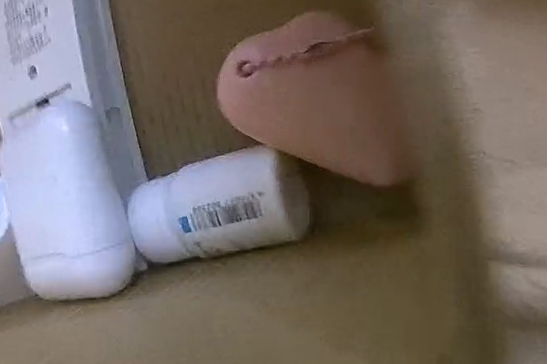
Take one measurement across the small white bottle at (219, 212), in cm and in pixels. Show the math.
Physical size ~ 2.5 cm
Edge pixels: (207, 159), (229, 253)
Size in pixels = sqrt((229 - 207)**2 + (253 - 159)**2) = 97 px
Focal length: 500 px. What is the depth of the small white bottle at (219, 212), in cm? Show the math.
Depth = focal length * physical size / size in pixels = 500 * 2.5 / 97 = 12.9 cm
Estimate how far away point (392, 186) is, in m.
0.12
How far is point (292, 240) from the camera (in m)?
0.12
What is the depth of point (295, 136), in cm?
11.5
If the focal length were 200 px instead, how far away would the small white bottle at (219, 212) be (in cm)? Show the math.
Depth = focal length * physical size / size in pixels = 200 * 2.5 / 97 = 5.2 cm
